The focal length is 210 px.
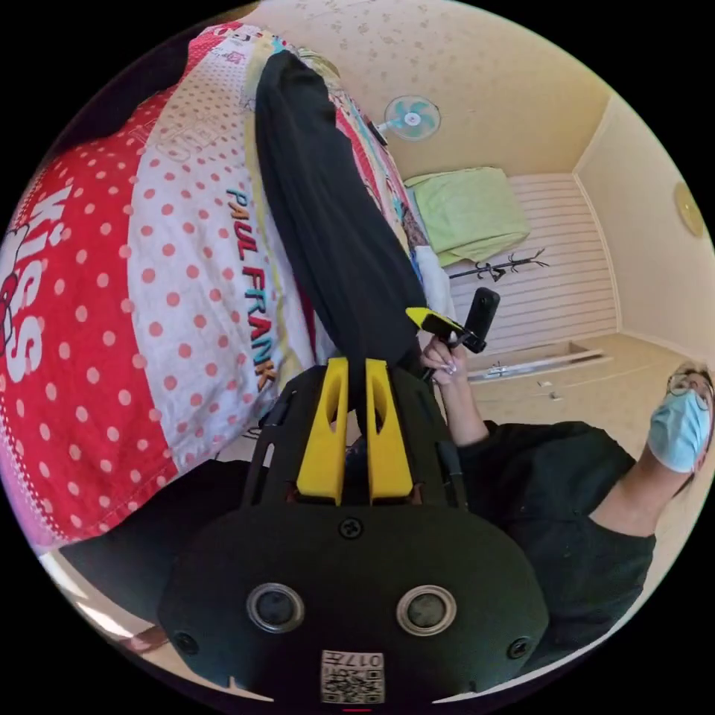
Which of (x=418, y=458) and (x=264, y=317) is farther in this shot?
(x=264, y=317)

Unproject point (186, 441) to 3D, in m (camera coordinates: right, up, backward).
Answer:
(-0.119, -0.051, -0.107)

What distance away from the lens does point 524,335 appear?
195.8cm

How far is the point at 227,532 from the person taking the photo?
4.1cm

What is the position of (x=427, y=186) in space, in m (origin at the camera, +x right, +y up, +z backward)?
(0.656, 1.787, -1.587)

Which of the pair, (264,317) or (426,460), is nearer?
(426,460)

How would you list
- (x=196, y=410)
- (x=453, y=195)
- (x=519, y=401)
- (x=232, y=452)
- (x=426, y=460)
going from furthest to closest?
(x=453, y=195) > (x=519, y=401) > (x=232, y=452) > (x=196, y=410) > (x=426, y=460)

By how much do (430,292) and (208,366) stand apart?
2.598 feet

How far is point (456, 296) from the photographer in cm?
215.5

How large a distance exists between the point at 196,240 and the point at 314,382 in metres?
0.121

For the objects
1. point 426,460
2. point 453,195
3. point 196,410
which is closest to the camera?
point 426,460

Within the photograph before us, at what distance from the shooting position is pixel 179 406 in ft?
0.310

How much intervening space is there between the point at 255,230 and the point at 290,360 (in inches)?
4.69

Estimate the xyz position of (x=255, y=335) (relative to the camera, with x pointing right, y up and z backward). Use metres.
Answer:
(-0.079, 0.022, -0.144)

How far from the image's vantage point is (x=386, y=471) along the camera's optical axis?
0.066m

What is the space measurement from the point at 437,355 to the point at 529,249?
2.448 meters

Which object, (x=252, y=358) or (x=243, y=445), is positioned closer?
(x=252, y=358)

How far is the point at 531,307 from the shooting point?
1.831m

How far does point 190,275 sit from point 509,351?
8.856 ft

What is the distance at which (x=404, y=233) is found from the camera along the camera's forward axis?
757 millimetres

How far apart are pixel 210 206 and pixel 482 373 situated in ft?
6.457

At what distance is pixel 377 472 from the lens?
66mm

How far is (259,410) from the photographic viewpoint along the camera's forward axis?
0.168 meters
